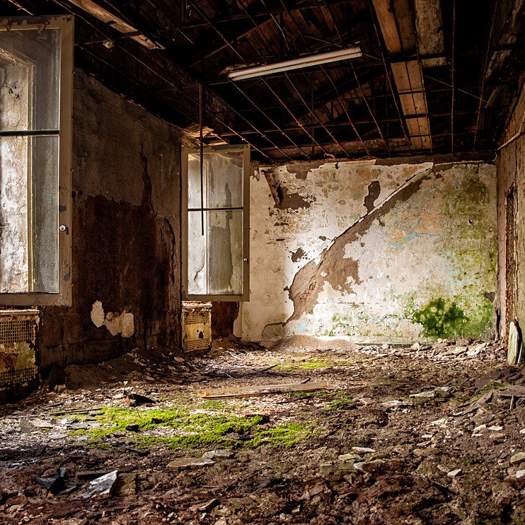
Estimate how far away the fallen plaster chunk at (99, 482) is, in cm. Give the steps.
Edge pixels: (81, 494), (116, 479)
Real size ≈ 17.3 cm
Apparent size = sqrt((116 - 81)^2 + (494 - 479)^2) = 38 px
Focal length ≈ 520 px
Distance = focal length * real size / apparent size = 520 * 17.3 / 38 = 236.7 cm
